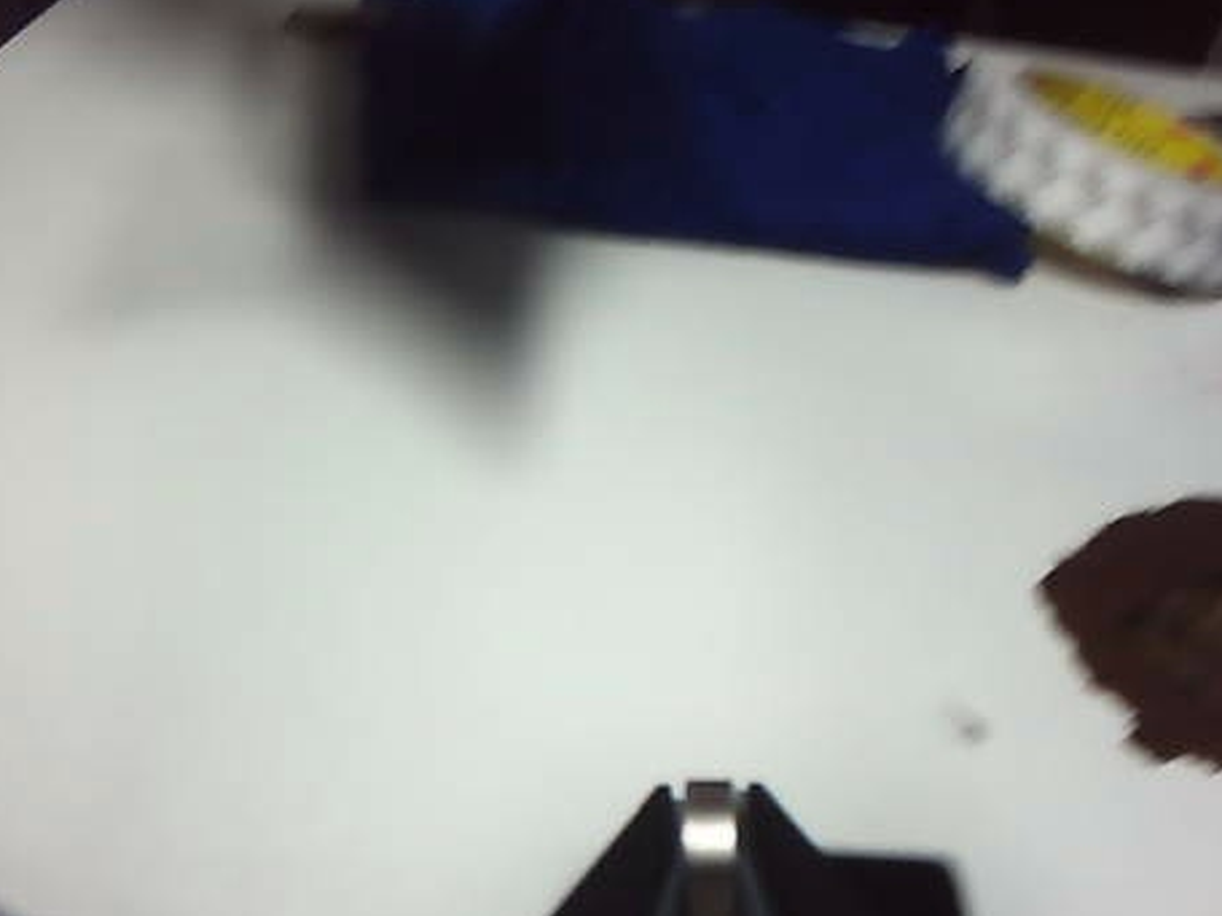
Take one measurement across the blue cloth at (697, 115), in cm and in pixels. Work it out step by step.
Physical size ~ 19.9 cm
Opposite edges: (366, 68), (941, 151)
Apparent size = sqrt((941 - 366)**2 + (151 - 68)**2) = 581 px
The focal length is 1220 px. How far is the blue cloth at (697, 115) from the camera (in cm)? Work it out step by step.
Distance from the camera = focal length * physical size / apparent size = 1220 * 19.9 / 581 = 41.8 cm
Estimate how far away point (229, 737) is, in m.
0.200
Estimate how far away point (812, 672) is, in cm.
23.6
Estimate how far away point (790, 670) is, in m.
0.235
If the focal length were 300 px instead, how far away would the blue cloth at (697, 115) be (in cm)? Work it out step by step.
Distance from the camera = focal length * physical size / apparent size = 300 * 19.9 / 581 = 10.3 cm
